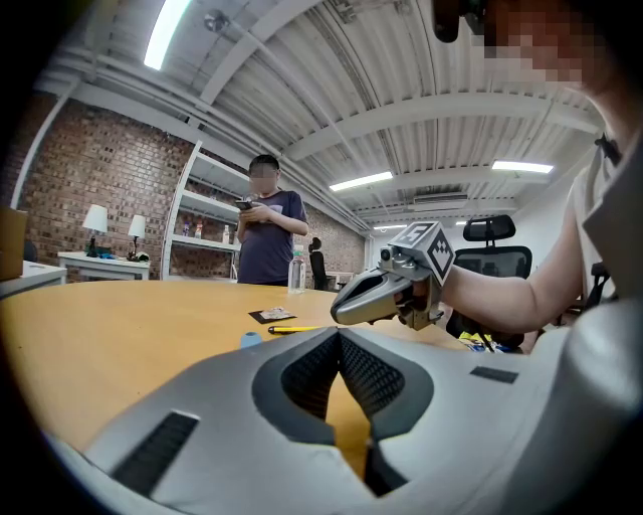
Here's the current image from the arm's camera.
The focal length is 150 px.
Q: For this image, is the spot at pixel (415, 278) less than 0.13 metres away from the camera?
A: no
Q: Checking: how far is the spot at pixel (414, 154) from my camera right now? In m, please.
A: 2.30 metres
Q: What distance separates the spot at pixel (224, 131) from the camera? In m, please.
A: 1.47 metres
Q: Give me the depth of the spot at pixel (392, 230). In m, please.
A: 5.11 metres
Q: Is the spot at pixel (421, 153) or the spot at pixel (426, 190) the nearer one?
A: the spot at pixel (421, 153)
Q: How far off is the spot at pixel (421, 226) from whoever took this picture? In m, please.
A: 0.21 metres
